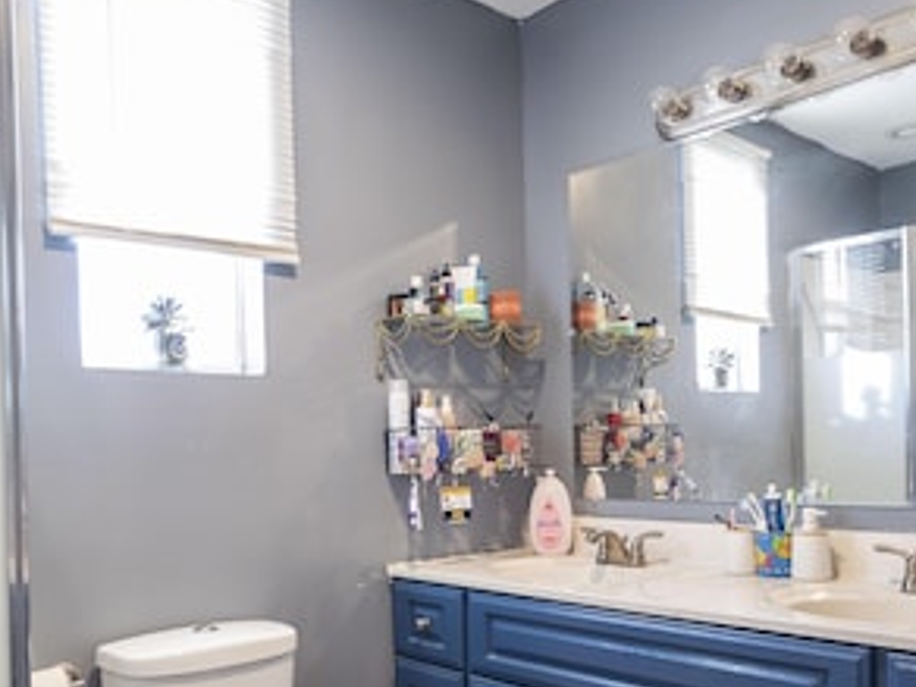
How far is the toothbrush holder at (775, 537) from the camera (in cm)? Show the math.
Edge pixels: (773, 486), (773, 578)
Actual size ≈ 20.5 cm
Apparent size = 578 - 486 = 92 px
Focal length ≈ 900 px
Distance = focal length * actual size / apparent size = 900 * 20.5 / 92 = 200.5 cm
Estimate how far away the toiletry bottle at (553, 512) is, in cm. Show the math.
Edge pixels: (554, 469), (546, 556)
Actual size ≈ 23.7 cm
Apparent size = sqrt((554 - 546)^2 + (556 - 469)^2) = 87 px
Distance = focal length * actual size / apparent size = 900 * 23.7 / 87 = 245.2 cm
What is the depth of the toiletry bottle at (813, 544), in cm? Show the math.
Edge pixels: (812, 506), (812, 583)
Actual size ≈ 16.7 cm
Apparent size = 583 - 506 = 77 px
Distance = focal length * actual size / apparent size = 900 * 16.7 / 77 = 195.2 cm
